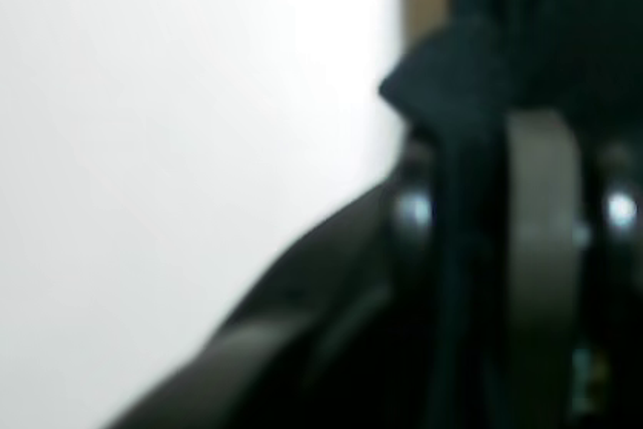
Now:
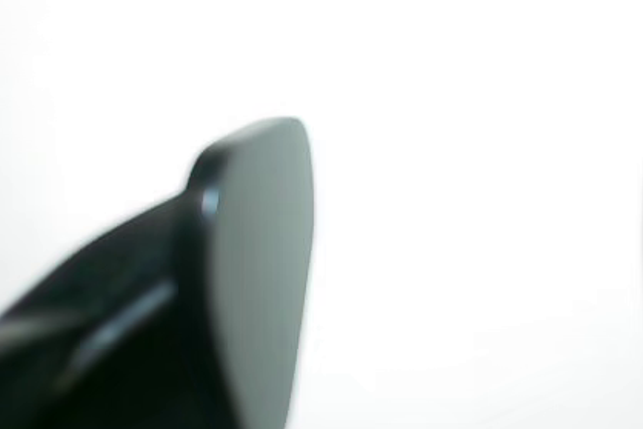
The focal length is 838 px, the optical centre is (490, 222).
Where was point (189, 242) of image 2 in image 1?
on the gripper
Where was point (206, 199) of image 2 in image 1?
moved
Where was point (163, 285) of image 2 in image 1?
on the gripper
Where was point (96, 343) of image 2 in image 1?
on the gripper
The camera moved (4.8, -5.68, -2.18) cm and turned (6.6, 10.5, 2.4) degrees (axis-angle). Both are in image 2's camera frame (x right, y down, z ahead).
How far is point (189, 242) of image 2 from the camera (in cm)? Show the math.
In image 1: it moves with the camera, so can't triangulate
Depth by eye ≈ 8.1 cm
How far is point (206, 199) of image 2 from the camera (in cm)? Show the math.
In image 1: it moved, so can't triangulate
Depth by eye ≈ 8.3 cm
